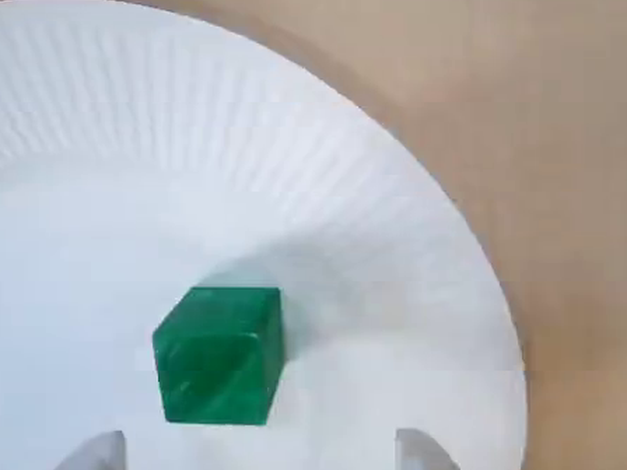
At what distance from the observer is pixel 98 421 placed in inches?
5.52

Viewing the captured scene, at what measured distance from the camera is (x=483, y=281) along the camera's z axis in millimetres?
114

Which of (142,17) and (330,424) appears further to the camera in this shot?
(330,424)

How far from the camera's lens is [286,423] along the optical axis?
0.136m

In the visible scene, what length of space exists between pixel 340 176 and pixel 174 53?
4.3 centimetres

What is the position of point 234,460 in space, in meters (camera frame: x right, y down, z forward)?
(-0.024, 0.069, 0.142)

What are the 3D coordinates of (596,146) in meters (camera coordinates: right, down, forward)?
(0.062, -0.019, 0.114)

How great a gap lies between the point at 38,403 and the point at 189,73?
0.108 m

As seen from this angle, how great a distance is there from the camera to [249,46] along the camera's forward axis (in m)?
0.099

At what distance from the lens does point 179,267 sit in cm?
12.1

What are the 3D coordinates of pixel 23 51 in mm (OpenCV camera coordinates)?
(-63, -40, 104)

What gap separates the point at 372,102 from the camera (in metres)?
0.112

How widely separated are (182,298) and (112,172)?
0.114 ft

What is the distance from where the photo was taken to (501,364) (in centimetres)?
12.0

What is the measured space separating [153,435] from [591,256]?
12.9 cm

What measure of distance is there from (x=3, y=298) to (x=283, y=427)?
87 millimetres

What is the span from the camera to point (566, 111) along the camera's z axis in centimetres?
11.2

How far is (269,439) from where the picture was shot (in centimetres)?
13.9

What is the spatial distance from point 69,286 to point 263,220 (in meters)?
0.058
